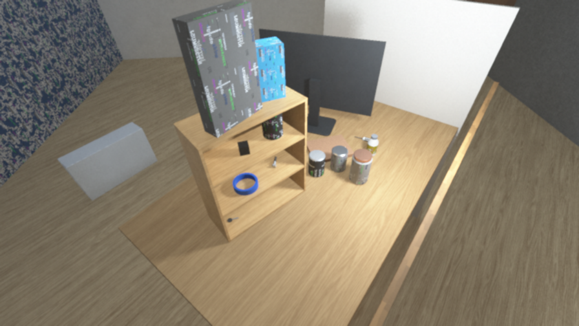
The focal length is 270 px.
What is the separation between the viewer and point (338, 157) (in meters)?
1.213

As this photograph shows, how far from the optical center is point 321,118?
159.6 centimetres

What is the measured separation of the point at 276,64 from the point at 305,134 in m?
0.274

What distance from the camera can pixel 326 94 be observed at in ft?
4.616

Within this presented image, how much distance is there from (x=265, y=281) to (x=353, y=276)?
11.63 inches

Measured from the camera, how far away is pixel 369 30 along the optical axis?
151.9 cm

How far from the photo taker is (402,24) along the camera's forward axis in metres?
1.397

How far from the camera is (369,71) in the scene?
1.250 meters

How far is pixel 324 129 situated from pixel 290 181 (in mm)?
428

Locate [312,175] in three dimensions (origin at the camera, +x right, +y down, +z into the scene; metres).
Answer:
(0.105, 0.058, 1.256)

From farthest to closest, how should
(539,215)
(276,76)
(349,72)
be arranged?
(539,215), (349,72), (276,76)

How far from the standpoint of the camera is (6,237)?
2.043 meters

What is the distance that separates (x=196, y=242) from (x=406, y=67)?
4.502ft

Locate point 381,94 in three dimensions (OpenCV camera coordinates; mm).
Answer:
(566, -423, 1685)

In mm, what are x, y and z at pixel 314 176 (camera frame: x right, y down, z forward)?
(114, 64, 1256)

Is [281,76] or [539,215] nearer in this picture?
[281,76]

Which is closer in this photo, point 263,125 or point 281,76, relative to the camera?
point 281,76

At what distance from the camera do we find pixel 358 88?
4.344 feet

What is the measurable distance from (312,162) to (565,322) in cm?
173.2

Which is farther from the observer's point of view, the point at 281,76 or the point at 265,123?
the point at 265,123

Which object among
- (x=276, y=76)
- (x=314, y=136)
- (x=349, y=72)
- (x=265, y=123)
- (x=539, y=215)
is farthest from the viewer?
(x=539, y=215)

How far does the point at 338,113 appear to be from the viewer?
5.393 ft

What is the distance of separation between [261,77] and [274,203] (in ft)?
1.756
